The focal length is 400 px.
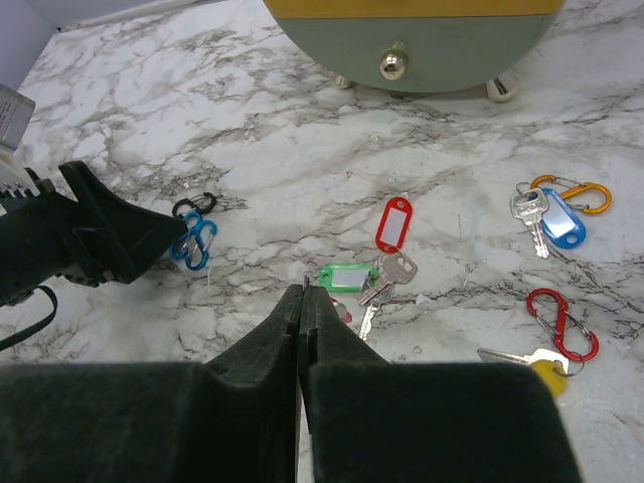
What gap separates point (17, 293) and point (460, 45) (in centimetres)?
36.6

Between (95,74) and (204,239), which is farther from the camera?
(95,74)

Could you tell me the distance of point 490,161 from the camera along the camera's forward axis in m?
0.317

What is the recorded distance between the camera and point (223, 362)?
7.7 cm

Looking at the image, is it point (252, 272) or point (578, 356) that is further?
point (252, 272)

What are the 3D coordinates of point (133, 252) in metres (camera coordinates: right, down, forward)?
(-0.159, 0.007, 0.328)

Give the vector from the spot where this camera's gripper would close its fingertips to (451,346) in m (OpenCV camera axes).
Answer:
(0.094, 0.053, 0.122)

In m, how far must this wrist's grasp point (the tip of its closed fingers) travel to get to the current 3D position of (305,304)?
0.028

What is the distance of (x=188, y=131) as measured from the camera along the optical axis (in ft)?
1.529

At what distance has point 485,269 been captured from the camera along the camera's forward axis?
0.284 metres

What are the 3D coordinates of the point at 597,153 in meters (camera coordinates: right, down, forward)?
(0.203, -0.067, 0.290)

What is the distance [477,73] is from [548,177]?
96 millimetres

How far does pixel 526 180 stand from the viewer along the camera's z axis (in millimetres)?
301

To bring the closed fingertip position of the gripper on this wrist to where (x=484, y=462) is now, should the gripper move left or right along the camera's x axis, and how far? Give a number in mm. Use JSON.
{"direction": "right", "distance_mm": 19}

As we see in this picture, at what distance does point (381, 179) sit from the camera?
0.346m

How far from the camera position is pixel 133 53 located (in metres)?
0.587

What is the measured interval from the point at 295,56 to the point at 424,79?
189 mm

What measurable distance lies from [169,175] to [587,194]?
0.400 metres

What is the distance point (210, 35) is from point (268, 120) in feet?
0.682

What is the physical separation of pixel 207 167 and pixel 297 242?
0.501 ft

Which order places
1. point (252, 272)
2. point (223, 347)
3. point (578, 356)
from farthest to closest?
point (252, 272) > point (223, 347) > point (578, 356)

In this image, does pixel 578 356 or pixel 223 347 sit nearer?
pixel 578 356

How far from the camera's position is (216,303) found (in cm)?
35.2

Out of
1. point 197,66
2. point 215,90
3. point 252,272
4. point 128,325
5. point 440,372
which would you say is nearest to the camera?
point 440,372

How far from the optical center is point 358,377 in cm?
3.3

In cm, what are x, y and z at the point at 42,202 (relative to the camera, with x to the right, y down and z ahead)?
(-20.2, -2.9, 28.1)

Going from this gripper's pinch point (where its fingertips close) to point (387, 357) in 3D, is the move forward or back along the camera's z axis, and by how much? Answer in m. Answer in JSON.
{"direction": "forward", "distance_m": 0.134}
